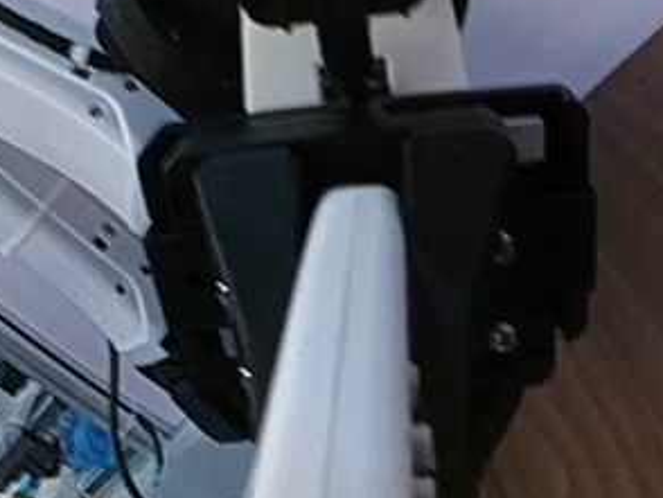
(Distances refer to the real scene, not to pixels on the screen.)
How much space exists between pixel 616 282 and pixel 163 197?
0.997 feet

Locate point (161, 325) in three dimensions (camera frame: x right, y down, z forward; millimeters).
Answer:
(-95, 42, 418)

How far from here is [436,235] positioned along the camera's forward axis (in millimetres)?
127

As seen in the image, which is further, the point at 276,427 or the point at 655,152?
the point at 655,152

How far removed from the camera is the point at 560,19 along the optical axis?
586 millimetres

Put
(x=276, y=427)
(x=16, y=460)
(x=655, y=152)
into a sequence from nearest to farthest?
(x=276, y=427)
(x=655, y=152)
(x=16, y=460)

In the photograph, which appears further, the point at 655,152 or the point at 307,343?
the point at 655,152

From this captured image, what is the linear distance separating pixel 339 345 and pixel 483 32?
54.7cm

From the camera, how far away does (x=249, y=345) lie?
0.12 m

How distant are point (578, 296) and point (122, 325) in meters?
0.30

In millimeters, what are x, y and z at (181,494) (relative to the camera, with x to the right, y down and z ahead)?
(-140, 221, 665)

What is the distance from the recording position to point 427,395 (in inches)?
4.26

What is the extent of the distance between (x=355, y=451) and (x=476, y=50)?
0.56 meters

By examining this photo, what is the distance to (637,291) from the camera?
0.39 m

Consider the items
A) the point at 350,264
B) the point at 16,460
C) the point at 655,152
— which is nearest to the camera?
the point at 350,264

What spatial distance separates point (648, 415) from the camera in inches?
12.88

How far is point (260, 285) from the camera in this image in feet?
0.41

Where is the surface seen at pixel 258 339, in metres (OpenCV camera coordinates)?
(-0.012, 0.014, 0.120)

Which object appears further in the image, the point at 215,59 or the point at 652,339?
the point at 652,339

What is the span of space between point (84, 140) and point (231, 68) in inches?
3.79

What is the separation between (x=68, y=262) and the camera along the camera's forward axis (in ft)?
1.33

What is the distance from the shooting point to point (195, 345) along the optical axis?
0.19m
